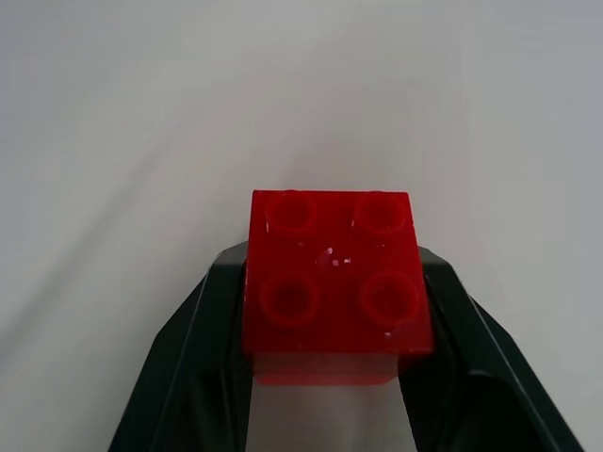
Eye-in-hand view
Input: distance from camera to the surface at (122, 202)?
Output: 119 mm
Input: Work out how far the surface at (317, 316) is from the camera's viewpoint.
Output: 63 mm
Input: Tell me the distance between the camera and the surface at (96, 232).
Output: 114 mm
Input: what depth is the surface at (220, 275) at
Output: 71 mm
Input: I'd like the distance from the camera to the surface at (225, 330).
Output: 60 mm
